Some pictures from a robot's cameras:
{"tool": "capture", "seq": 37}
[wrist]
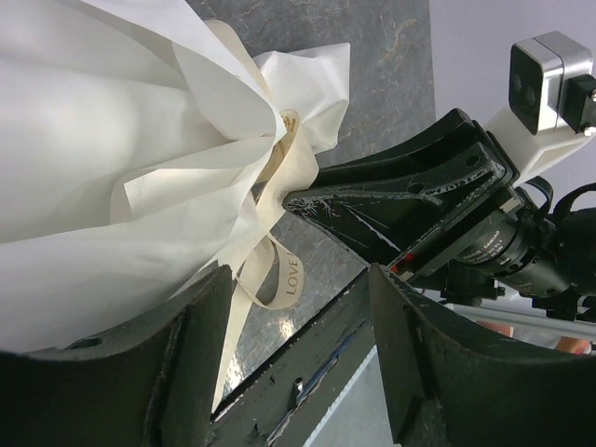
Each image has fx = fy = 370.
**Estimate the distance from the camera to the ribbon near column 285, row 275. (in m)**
Estimated at 0.347 m.

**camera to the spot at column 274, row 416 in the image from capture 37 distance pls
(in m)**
Roughly 0.347 m.

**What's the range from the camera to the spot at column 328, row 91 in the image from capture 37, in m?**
It's roughly 0.272 m from the lens.

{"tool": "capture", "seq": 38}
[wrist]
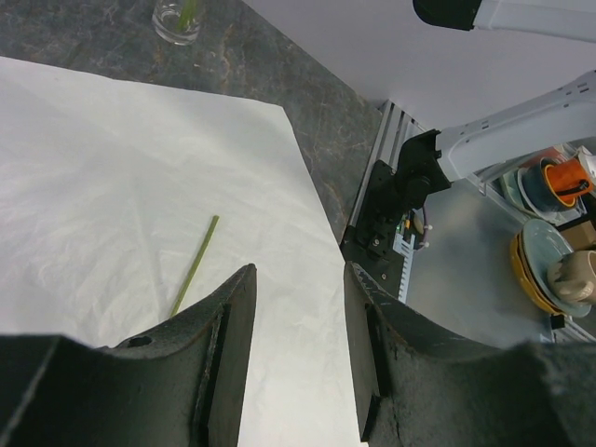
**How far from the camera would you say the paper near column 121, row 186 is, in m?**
About 0.409 m from the camera.

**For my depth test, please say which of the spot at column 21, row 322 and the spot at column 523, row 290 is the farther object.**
Looks like the spot at column 523, row 290.

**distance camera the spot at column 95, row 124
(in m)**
The spot at column 95, row 124 sits about 0.421 m away.

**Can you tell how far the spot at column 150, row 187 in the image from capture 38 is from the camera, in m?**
Looks like 0.427 m.

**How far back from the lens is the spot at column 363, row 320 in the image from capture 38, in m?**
0.098 m from the camera.

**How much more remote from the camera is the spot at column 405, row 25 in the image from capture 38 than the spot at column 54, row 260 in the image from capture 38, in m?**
0.339 m farther.

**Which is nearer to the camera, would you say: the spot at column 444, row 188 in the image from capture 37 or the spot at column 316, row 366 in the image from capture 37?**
The nearer one is the spot at column 444, row 188 in the image from capture 37.

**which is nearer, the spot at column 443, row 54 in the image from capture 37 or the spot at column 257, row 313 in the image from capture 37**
The spot at column 257, row 313 in the image from capture 37 is in front.

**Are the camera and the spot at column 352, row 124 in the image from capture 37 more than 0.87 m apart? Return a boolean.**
false

